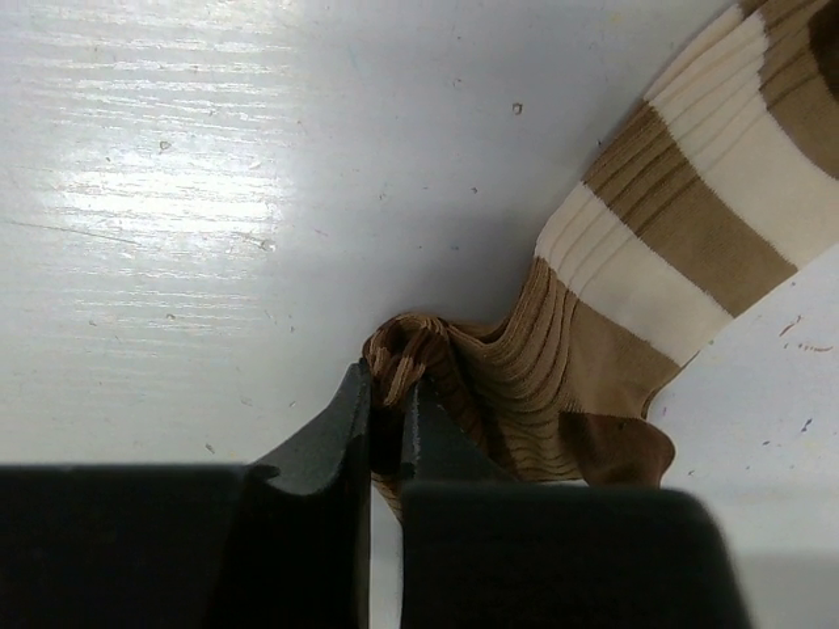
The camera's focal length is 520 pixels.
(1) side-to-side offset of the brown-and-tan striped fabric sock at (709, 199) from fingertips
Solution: 9 centimetres right
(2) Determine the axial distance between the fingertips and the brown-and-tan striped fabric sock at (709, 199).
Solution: 4 centimetres
